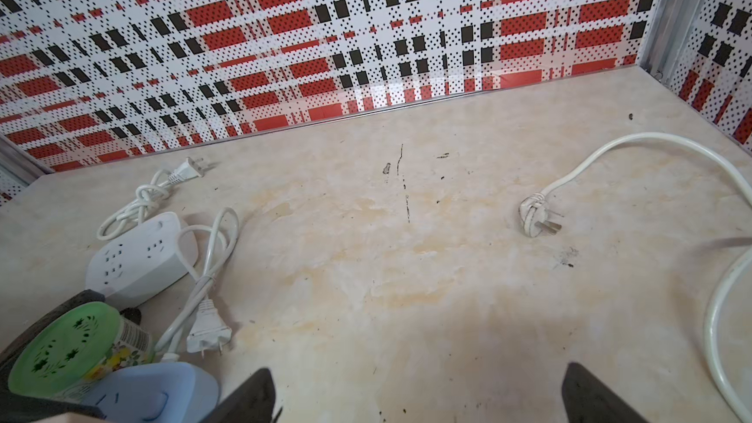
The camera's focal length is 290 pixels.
> If the arm reached for the image centre instead of the green-lidded tin at pixel (90,343), which way would it be off from the green-lidded tin at pixel (90,343), left or right?
right
> If someone blew on the white socket block at pixel (136,265) from the side facing away from the middle of the photo, which way would it drift in the image, left or right?
right
